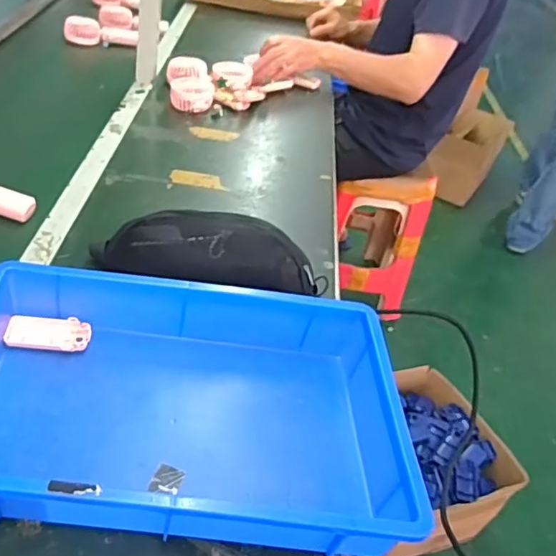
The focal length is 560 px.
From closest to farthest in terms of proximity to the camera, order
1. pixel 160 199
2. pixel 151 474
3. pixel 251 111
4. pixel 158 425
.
pixel 151 474
pixel 158 425
pixel 160 199
pixel 251 111

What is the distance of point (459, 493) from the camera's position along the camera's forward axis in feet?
3.878

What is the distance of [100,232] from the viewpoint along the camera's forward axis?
0.806 m

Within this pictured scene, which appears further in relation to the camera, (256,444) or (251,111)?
(251,111)

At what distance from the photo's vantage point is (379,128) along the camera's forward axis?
5.240 ft

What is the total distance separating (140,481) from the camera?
49.7 cm

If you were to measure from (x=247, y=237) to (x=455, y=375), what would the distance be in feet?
4.147

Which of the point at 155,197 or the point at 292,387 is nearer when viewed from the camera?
the point at 292,387

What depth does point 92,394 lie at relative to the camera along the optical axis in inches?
22.45

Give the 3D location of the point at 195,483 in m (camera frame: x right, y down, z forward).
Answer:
(-0.081, 0.201, 0.516)

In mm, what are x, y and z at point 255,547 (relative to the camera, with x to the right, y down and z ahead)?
(-22, 245, 481)

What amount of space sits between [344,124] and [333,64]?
254 millimetres

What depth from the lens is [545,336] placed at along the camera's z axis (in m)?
2.028

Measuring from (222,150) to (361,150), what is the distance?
2.033ft

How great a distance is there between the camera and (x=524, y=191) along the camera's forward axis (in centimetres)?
262.5

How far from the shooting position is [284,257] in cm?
74.6

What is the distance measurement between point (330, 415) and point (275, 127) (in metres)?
0.742

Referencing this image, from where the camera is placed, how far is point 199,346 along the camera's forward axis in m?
0.648

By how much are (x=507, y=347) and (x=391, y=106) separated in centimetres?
88.1

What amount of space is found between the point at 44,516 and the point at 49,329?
235 millimetres

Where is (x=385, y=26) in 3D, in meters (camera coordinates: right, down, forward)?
(0.231, -0.582, 1.536)

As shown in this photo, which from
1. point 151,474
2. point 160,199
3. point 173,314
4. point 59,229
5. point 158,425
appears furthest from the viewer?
point 160,199
